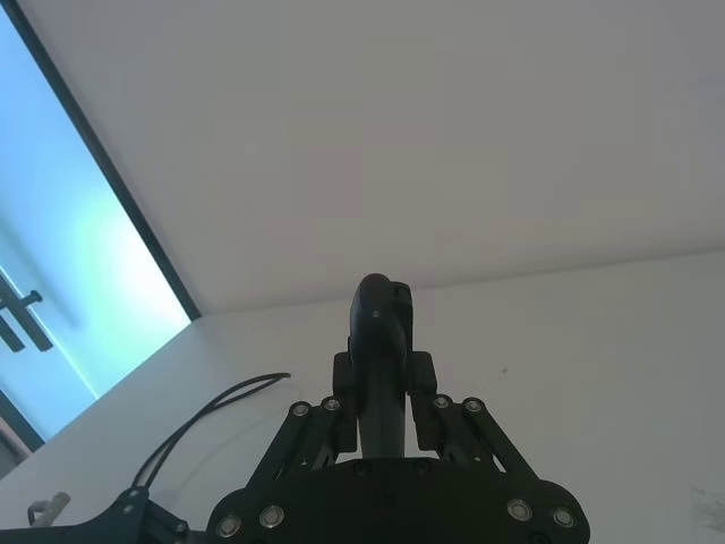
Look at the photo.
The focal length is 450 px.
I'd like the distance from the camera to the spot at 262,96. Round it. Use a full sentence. In camera coordinates, the spot at 262,96 has a depth of 25 inches.
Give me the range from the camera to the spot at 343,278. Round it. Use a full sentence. In this image, the depth of the spot at 343,278 is roughly 30 inches.
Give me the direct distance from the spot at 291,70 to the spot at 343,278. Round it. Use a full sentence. A straight line from the spot at 291,70 to the spot at 343,278 would be 13 inches long.
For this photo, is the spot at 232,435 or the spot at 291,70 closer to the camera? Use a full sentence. Between the spot at 291,70 and the spot at 232,435, the nearer to the camera turns out to be the spot at 232,435.
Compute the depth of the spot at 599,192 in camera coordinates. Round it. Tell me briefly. The spot at 599,192 sits 21 inches from the camera.
